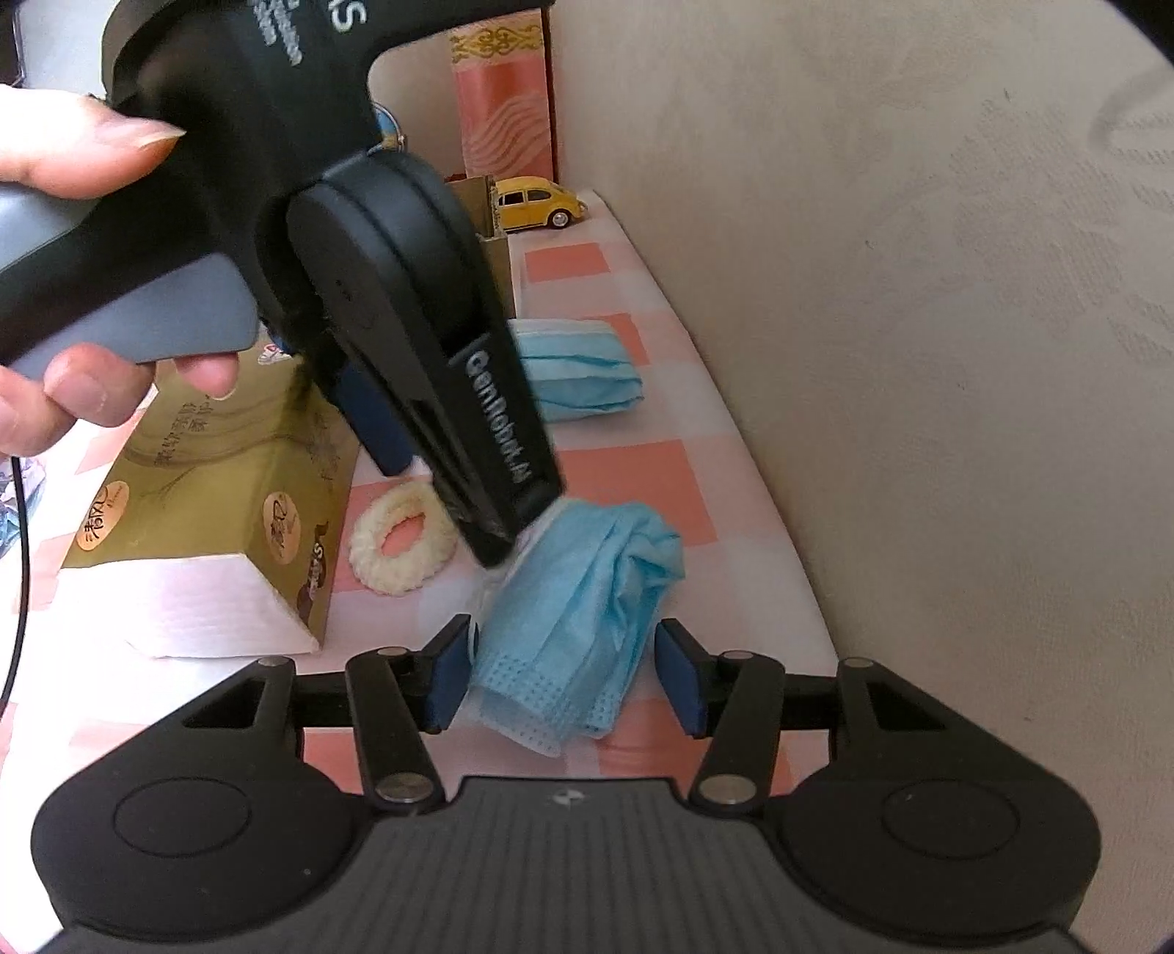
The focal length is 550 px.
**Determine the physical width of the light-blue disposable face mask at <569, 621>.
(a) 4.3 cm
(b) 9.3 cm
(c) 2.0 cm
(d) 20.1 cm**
a

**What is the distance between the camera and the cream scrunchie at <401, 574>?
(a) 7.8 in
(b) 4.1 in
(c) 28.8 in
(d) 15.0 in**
a

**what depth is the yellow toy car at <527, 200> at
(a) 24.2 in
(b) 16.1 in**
b

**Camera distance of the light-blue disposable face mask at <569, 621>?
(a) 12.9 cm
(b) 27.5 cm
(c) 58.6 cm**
a

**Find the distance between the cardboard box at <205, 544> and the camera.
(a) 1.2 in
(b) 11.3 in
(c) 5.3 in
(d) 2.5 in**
c

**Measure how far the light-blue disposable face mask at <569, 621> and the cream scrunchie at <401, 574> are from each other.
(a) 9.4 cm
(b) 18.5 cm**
a

